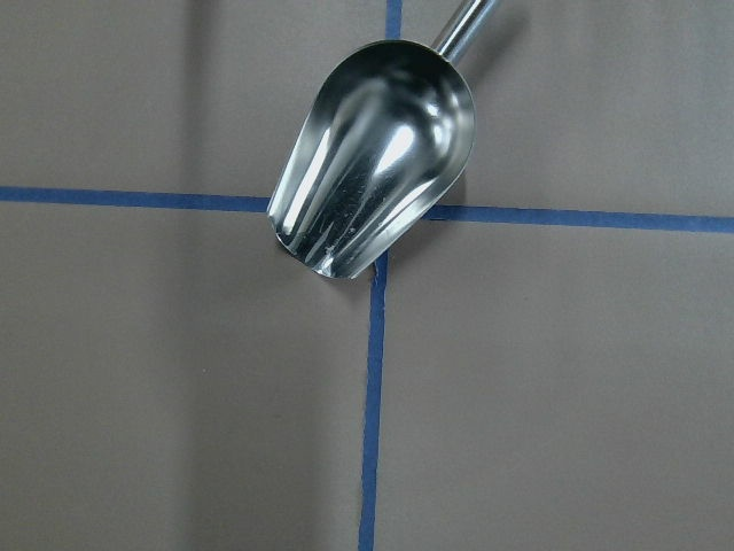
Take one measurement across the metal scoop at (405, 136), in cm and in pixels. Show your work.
Physical size ≈ 9.9 cm
Edge pixels: (317, 94), (466, 165)
Size in pixels = sqrt((466 - 317)^2 + (165 - 94)^2) = 165 px
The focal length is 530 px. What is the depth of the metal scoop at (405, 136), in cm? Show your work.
Distance = focal length * physical size / size in pixels = 530 * 9.9 / 165 = 31.8 cm
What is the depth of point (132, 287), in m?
0.355
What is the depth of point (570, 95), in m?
0.348
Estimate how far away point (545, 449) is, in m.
0.344
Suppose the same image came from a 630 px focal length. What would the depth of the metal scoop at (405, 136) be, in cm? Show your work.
Distance = focal length * physical size / size in pixels = 630 * 9.9 / 165 = 37.8 cm
